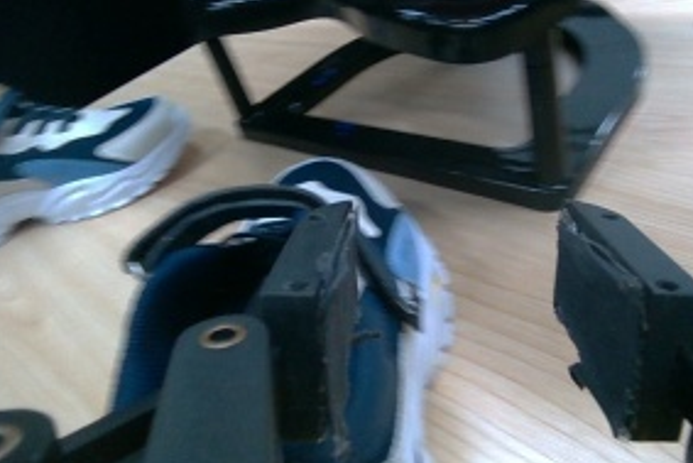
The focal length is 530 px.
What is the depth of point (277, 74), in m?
0.497
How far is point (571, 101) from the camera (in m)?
0.317
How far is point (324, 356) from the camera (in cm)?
7.2
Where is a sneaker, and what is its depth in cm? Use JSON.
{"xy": [15, 160], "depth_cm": 34.5}
